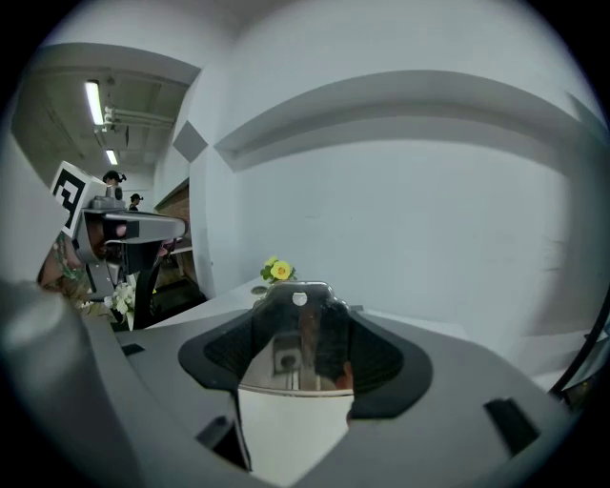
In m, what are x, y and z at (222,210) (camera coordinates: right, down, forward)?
(-0.526, -0.201, 0.821)

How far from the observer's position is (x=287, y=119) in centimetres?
51.8

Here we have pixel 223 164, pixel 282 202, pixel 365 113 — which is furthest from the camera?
pixel 223 164

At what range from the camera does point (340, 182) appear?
50.6 centimetres

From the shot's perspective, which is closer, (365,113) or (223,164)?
(365,113)

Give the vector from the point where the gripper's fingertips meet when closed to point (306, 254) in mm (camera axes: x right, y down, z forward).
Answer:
(9, 1, 535)

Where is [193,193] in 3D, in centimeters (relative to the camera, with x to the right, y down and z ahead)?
(-79.9, -34.3, 84.4)

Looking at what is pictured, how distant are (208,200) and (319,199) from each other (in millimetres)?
662

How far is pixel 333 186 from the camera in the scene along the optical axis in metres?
0.53

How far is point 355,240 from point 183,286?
4.789 ft

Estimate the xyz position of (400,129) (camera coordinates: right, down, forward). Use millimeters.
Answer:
(319, -380, 356)

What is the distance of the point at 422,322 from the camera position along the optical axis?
330 millimetres

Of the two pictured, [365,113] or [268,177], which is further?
[268,177]

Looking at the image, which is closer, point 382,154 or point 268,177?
point 382,154

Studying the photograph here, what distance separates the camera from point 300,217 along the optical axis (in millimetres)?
627

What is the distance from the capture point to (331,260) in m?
0.58

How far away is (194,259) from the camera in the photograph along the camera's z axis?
3.299 ft

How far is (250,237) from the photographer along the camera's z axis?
0.84 m

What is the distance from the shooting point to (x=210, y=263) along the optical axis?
0.80 m

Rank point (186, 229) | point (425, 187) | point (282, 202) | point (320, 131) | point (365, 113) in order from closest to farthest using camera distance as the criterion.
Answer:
point (186, 229) → point (425, 187) → point (365, 113) → point (320, 131) → point (282, 202)

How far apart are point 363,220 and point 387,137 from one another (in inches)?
12.04

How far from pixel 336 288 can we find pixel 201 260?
3.078 ft

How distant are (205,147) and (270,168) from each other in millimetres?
490

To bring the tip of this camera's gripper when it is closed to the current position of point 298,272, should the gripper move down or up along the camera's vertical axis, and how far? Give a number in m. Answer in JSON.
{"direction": "down", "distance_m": 0.093}

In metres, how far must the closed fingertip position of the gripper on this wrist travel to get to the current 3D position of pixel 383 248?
0.45

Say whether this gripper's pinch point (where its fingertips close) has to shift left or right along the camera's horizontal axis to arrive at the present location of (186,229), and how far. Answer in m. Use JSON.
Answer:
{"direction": "left", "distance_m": 0.155}

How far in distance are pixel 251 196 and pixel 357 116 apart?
0.66 metres
